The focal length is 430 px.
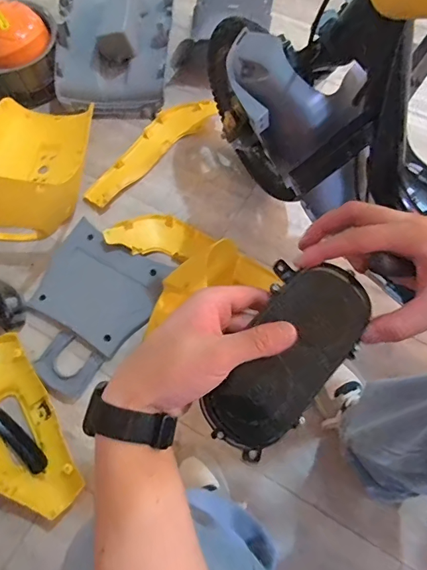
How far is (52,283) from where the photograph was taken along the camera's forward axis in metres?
0.958

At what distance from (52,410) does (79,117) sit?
30.14 inches

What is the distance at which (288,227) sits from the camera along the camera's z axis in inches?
40.52

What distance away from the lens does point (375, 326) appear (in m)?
0.323

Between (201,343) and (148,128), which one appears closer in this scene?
(201,343)

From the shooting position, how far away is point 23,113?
1100mm

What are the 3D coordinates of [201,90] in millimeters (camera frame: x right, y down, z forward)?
(-37, -579, 1252)

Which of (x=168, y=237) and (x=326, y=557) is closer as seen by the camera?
(x=326, y=557)

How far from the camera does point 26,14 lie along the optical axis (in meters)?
1.070

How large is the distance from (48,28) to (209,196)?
0.619 metres

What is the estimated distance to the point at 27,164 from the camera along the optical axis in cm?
111.1

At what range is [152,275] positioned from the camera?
96.7 cm

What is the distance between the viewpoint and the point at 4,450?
0.829 meters

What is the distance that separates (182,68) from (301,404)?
45.96 inches

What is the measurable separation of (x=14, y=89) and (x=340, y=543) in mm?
1288

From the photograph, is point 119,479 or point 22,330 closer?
point 119,479

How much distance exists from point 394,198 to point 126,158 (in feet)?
2.209

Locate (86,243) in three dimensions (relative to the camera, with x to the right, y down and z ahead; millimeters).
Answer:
(-301, -98, 994)

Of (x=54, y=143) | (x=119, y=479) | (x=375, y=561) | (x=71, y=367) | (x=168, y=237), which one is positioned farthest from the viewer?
(x=54, y=143)

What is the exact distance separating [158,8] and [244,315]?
3.489ft

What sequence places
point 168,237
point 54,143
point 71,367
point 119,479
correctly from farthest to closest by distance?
point 54,143 → point 168,237 → point 71,367 → point 119,479

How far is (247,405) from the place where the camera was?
12.14 inches

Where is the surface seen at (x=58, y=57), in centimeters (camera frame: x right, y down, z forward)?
(-41.4, -60.6, 110.1)
